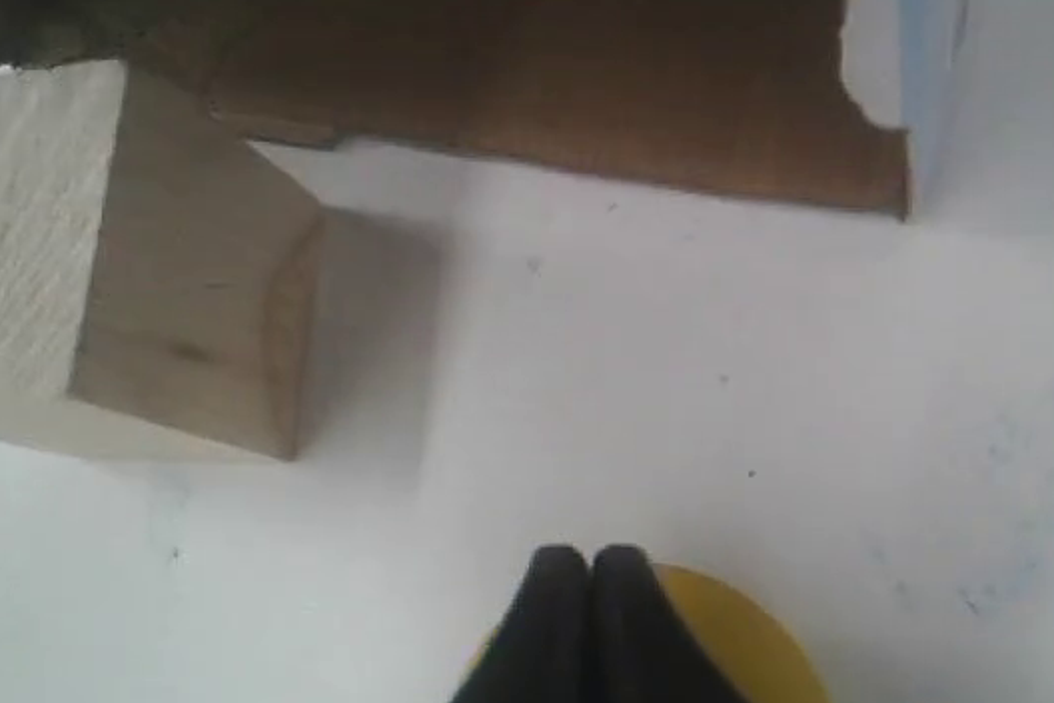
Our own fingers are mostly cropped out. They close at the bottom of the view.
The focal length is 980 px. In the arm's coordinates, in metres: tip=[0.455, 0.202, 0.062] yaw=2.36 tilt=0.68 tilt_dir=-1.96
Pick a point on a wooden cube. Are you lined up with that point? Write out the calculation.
Wooden cube: at (124, 274)
Going straight down, the gripper lands at: (676, 690)
Error right in the picture ≈ -0.087 m
Error up in the picture ≈ 0.069 m
Picture right, in the arm's axes = (cos(yaw), sin(yaw)) = (cos(2.36), sin(2.36)) = (-0.710, 0.704)
Picture up, in the arm's axes = (-sin(yaw), cos(yaw)) = (-0.704, -0.710)
Move = error right × picture right + error up × picture up = -0.087 × (-0.710, 0.704) + 0.069 × (-0.704, -0.710) = (0.013, -0.110) m
Goal = tip + move = (0.455, 0.202) + (0.013, -0.110) = (0.468, 0.092) m
Distance to move = √(0.013² + (-0.110)²) = 0.111 m
Lined up (within 0.02 m)? 0.111 ≥ 0.02, so no
